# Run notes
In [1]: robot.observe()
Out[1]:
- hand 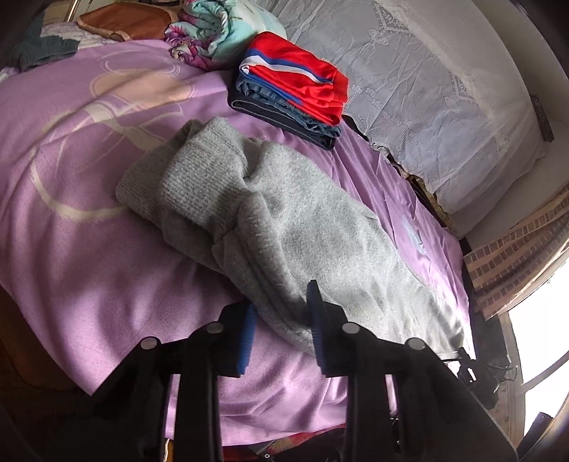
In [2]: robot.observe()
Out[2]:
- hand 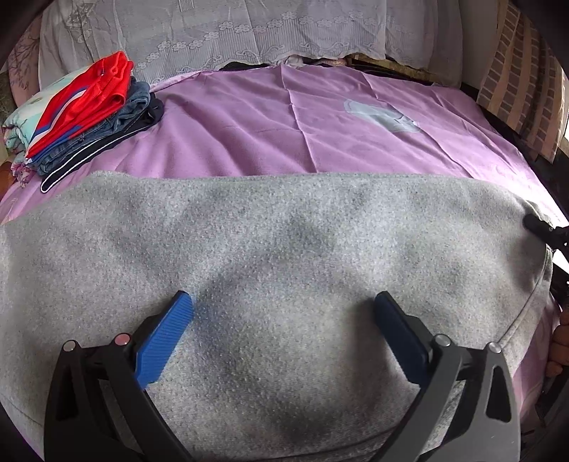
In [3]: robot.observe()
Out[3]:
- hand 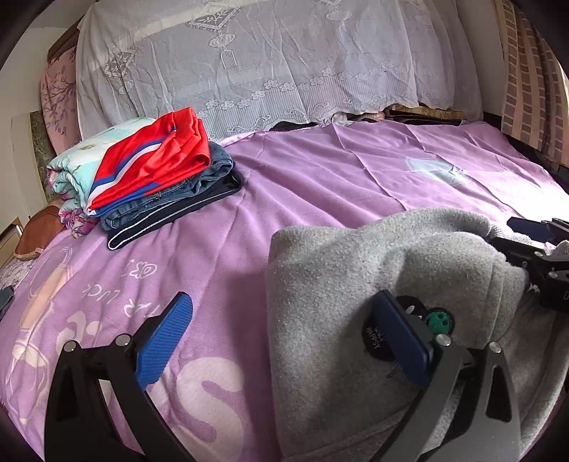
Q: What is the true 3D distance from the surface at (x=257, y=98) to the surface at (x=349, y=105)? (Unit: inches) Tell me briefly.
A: Around 13.3 in.
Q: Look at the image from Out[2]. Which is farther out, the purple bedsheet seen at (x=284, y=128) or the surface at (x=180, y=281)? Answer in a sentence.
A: It would be the purple bedsheet seen at (x=284, y=128).
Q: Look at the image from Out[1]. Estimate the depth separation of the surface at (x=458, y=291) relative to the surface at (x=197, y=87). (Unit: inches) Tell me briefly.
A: By about 18.0 in.
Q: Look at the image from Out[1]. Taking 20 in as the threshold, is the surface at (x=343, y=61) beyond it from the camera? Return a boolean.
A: true
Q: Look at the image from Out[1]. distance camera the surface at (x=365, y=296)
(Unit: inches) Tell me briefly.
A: Estimated at 8.0 in.
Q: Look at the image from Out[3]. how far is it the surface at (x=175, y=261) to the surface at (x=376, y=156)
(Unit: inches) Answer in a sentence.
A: That's roughly 18.1 in.
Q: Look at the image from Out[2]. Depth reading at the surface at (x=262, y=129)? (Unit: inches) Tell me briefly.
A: Estimated at 10.3 in.
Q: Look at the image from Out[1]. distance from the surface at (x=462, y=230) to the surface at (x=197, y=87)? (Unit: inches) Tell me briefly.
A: Somewhere around 55.6 in.
